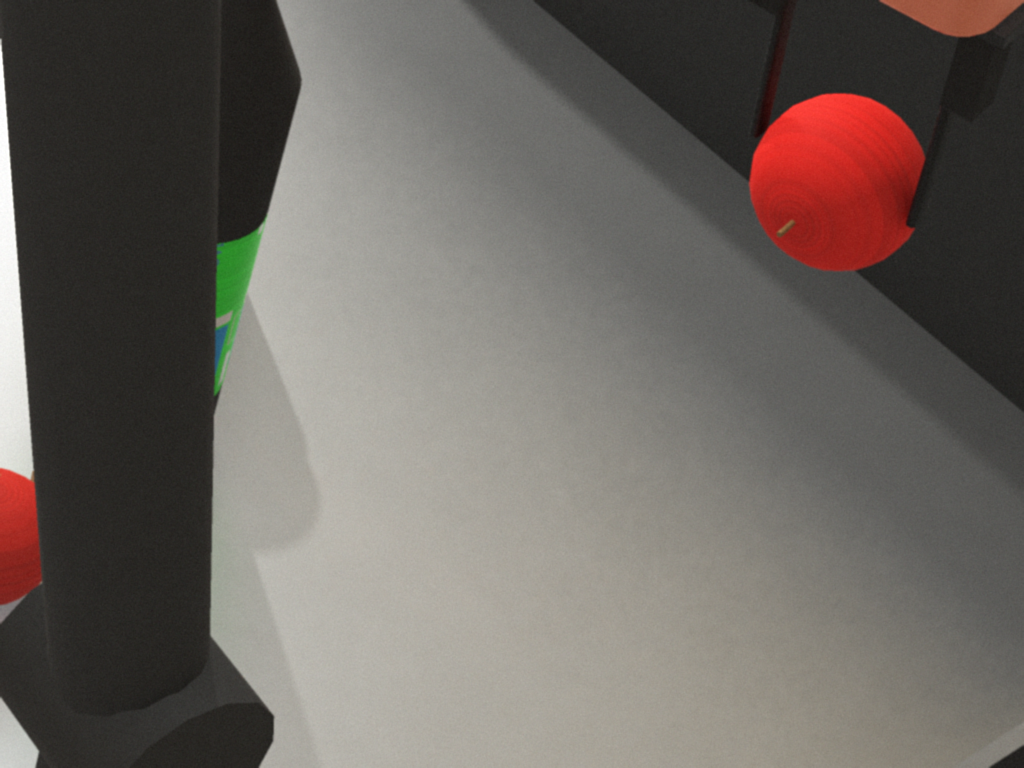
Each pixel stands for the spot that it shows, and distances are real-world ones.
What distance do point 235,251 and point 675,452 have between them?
340mm

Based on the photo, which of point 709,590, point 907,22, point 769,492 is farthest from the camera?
point 907,22

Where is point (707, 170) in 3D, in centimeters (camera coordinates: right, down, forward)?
(14.1, -15.4, 155.8)

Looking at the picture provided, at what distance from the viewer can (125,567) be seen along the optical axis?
0.71 metres

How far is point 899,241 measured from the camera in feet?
2.93

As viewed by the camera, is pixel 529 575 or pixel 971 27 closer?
pixel 971 27

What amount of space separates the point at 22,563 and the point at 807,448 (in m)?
0.53

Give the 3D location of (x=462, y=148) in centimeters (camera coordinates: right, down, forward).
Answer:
(-3.4, -16.2, 148.8)

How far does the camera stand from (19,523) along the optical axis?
1.02 metres

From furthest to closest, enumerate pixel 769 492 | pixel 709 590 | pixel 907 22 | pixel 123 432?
1. pixel 907 22
2. pixel 769 492
3. pixel 709 590
4. pixel 123 432

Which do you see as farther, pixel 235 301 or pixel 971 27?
pixel 235 301

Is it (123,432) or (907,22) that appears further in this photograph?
(907,22)

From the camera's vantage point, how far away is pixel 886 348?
1.45 m

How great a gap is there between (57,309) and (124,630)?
0.500 ft

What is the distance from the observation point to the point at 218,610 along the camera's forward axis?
1099 millimetres

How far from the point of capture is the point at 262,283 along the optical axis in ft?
4.30

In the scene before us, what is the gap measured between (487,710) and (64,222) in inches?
21.86

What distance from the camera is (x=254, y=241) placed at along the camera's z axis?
109.4cm

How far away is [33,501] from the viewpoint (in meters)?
1.04

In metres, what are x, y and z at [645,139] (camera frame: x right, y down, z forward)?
(0.097, -0.177, 1.566)

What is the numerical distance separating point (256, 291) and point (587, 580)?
0.28 m

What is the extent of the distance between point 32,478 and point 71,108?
567mm

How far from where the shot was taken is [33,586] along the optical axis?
1.04 metres
